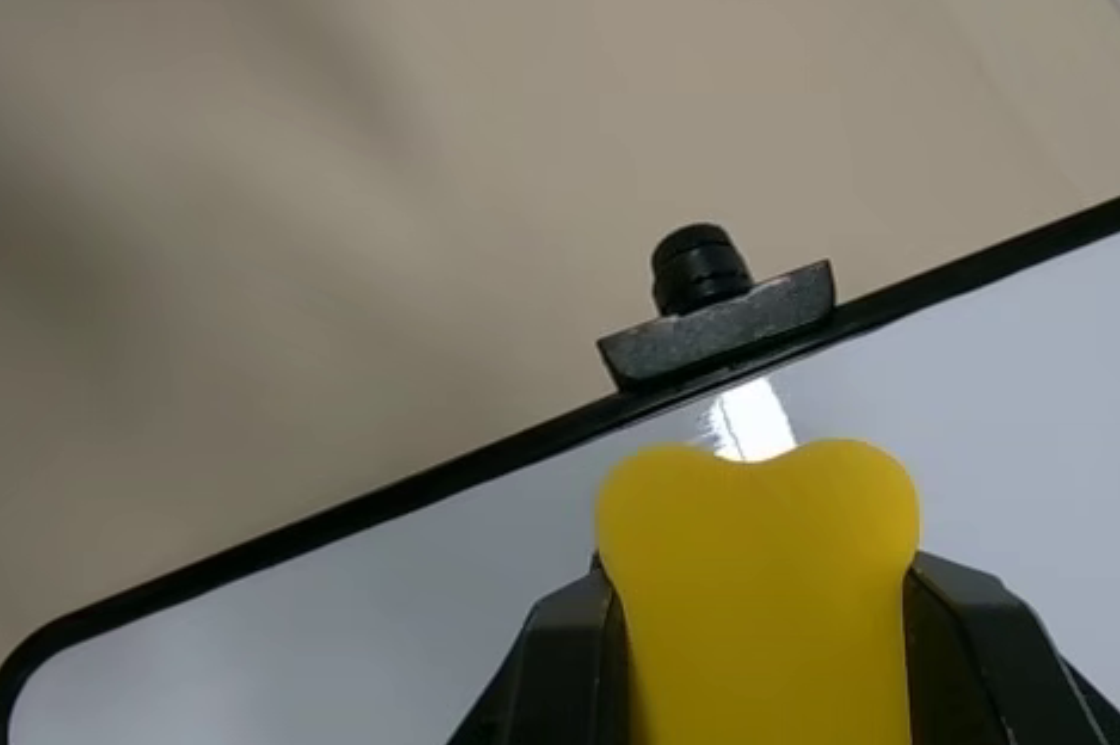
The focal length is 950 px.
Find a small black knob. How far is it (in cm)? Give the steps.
Position in the image: (700, 263)
Endpoints: (655, 280), (736, 252)
Size in pixels = √((736 − 655)² + (280 − 252)²) = 86 px
Physical size ≈ 1.1 cm
Distance = focal length × physical size / size in pixels = 950 × 1.1 / 86 = 12.2 cm
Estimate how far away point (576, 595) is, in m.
0.096
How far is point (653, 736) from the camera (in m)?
0.089
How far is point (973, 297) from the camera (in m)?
0.116
